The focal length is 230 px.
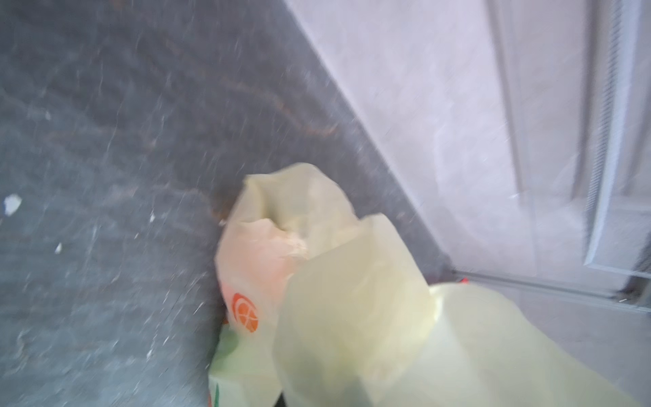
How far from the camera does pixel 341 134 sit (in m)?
0.392

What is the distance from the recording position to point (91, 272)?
16.6cm

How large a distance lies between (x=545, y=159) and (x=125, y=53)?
0.595 m

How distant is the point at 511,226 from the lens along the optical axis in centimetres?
57.2

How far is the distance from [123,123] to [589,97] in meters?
0.543

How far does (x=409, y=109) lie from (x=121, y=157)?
15.92 inches

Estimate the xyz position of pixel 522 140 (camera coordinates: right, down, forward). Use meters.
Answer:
(0.337, -0.088, 0.387)

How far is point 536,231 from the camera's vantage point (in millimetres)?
556

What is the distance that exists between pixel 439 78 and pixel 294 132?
0.239 m

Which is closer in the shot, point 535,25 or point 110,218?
point 110,218

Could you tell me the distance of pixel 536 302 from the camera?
708 mm

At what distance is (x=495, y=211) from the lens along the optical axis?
0.548m

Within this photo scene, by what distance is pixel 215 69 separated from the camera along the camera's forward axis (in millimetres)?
242

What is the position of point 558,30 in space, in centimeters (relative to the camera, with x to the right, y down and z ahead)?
(27.8, -18.4, 26.9)

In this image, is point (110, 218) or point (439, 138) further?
point (439, 138)

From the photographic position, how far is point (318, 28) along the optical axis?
34.8 cm

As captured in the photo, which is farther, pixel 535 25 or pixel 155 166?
pixel 535 25

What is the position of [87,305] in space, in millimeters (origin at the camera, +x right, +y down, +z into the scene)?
(-171, 74, 164)

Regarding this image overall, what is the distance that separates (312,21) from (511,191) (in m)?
0.497

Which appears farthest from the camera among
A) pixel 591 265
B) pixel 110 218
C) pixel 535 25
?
pixel 591 265

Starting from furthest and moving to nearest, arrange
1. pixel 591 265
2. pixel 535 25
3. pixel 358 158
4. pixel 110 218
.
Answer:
1. pixel 591 265
2. pixel 358 158
3. pixel 535 25
4. pixel 110 218

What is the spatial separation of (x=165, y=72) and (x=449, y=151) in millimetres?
463

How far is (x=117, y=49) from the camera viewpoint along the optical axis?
0.608ft
